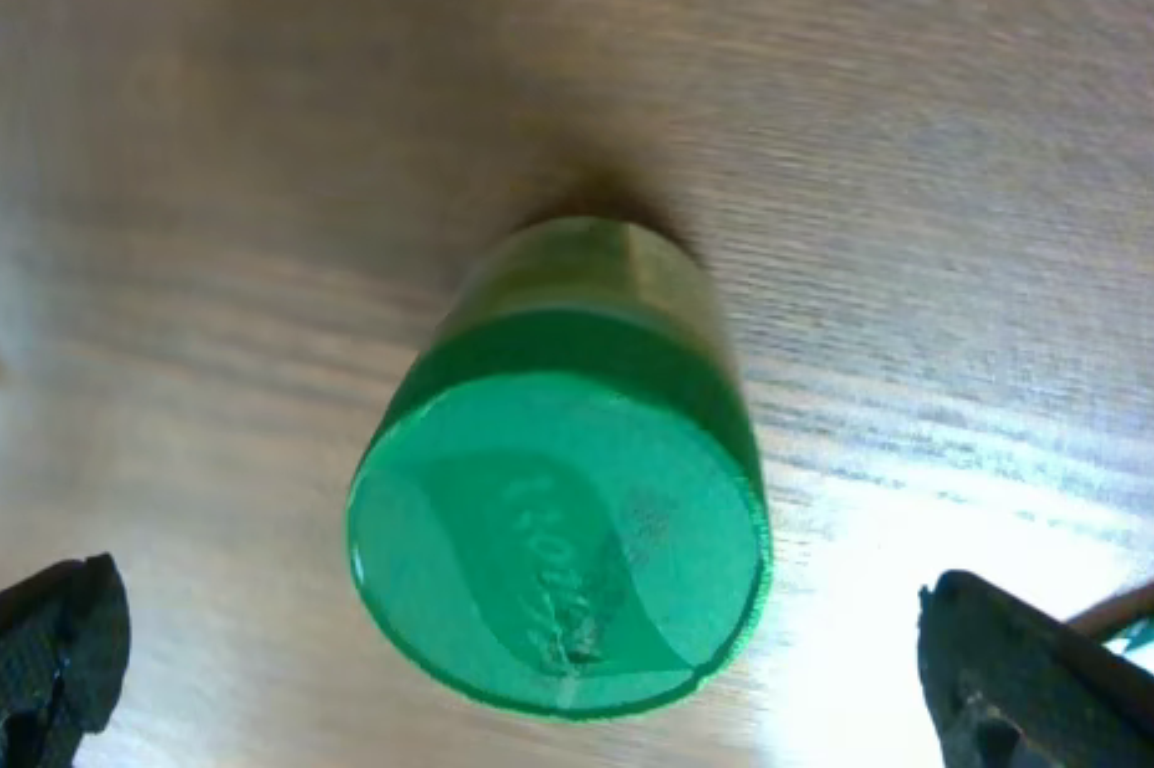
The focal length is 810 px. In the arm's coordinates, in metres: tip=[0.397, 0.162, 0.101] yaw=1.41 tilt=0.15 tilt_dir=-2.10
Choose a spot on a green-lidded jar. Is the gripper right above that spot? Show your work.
Green-lidded jar: pixel (563, 520)
Going straight down, the gripper lands at: (525, 497)
Error right in the picture ≈ 0.006 m
Error up in the picture ≈ -0.003 m
Picture right, in the arm's axes = (cos(yaw), sin(yaw)) = (cos(1.41), sin(1.41)) = (0.160, 0.987)
Picture up, in the arm's axes = (-sin(yaw), cos(yaw)) = (-0.987, 0.160)
Move = error right × picture right + error up × picture up = 0.006 × (0.160, 0.987) + (-0.003) × (-0.987, 0.160) = (0.004, 0.005) m
Goal = tip + move = (0.397, 0.162) + (0.004, 0.005) = (0.401, 0.167) m
Length of the move = √(0.004² + 0.005²) = 0.006 m
Lined up (within 0.02 m)? 0.006 < 0.02, so yes
